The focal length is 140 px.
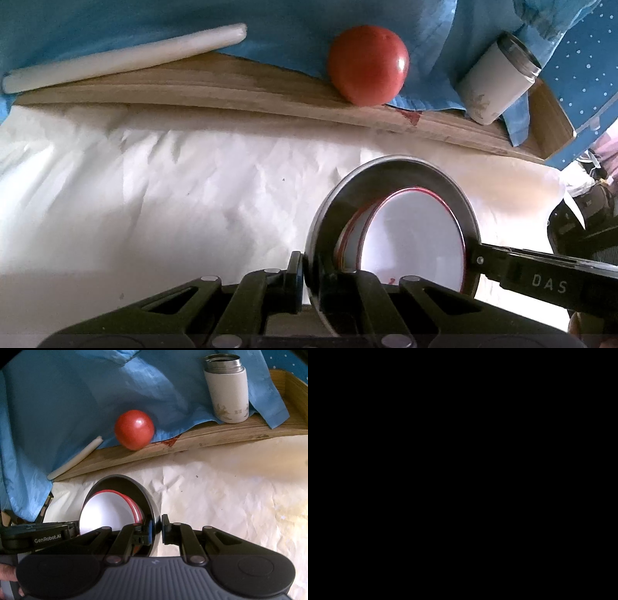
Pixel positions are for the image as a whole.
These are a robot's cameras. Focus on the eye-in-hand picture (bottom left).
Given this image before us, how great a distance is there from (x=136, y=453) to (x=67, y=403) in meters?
0.195

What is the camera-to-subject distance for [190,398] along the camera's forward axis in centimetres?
22.2

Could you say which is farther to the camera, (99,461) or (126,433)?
(99,461)

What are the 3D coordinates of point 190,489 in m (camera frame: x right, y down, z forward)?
(0.062, 0.010, 0.251)

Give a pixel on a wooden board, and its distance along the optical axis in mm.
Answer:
(212, 434), 208 mm

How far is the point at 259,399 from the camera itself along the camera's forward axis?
168 mm

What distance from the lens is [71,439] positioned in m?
0.315

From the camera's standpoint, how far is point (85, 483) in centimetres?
38.6

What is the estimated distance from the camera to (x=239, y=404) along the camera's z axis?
16.4cm

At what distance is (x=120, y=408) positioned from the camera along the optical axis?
23.9 centimetres

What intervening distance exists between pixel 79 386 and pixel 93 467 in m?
0.185

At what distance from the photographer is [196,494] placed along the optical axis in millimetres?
241

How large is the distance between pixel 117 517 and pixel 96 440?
0.234 meters

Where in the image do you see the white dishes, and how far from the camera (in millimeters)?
(108,513), 160 millimeters

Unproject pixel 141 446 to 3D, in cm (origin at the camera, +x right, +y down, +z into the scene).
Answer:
(-2.6, -6.4, 24.0)

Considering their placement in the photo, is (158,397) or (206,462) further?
(206,462)

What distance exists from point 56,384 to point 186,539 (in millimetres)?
334

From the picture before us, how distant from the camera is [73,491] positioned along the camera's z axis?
40.3cm

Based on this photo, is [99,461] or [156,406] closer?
[156,406]
